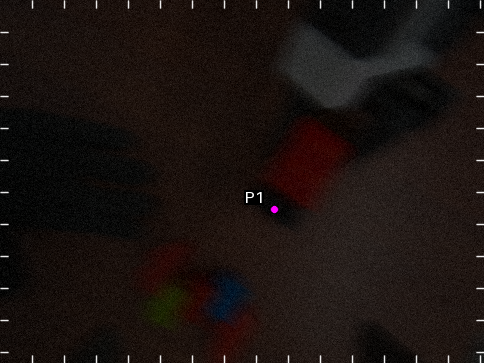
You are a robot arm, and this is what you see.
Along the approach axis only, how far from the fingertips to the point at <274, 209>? 9.4 centimeters
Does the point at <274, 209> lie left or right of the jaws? Right
